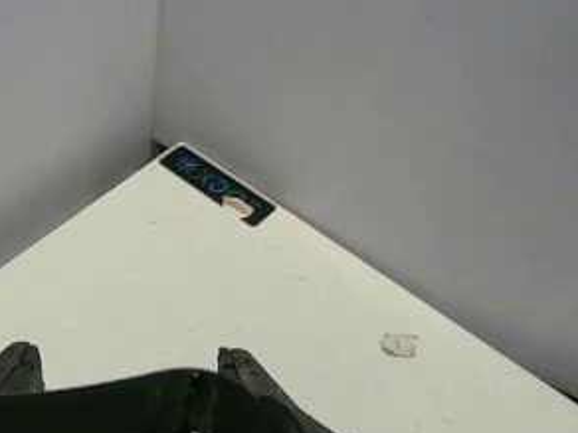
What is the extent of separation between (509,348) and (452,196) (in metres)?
0.140

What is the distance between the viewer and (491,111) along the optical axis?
55.2 centimetres

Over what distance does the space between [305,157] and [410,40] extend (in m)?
0.140

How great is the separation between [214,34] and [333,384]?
29.1 centimetres

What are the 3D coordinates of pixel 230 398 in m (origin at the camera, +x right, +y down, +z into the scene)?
(-0.006, 0.018, 0.078)

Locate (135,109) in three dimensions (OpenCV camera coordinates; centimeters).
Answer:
(-13.8, -9.5, 69.3)

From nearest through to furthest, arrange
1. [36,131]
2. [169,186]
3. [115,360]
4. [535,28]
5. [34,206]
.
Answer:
[535,28] < [115,360] < [36,131] < [34,206] < [169,186]

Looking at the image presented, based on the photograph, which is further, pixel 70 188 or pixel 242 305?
pixel 70 188

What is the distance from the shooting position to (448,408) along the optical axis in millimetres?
580

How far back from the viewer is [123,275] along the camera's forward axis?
60.1 centimetres

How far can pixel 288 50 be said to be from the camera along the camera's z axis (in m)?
0.608

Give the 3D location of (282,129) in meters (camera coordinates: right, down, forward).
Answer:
(-0.008, -0.070, 0.653)

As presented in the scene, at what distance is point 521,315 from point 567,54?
211 mm

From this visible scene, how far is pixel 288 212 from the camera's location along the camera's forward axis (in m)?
0.686

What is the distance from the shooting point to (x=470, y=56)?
538 millimetres

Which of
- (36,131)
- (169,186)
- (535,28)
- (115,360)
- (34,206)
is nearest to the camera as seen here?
(535,28)

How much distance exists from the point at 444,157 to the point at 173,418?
53.3 centimetres

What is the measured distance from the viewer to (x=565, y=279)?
23.28 inches

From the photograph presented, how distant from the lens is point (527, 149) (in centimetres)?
55.3

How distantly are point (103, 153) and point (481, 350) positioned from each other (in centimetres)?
35.7

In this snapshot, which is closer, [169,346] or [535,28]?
[535,28]

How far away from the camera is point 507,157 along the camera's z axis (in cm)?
56.3

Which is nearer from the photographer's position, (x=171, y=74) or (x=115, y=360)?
(x=115, y=360)
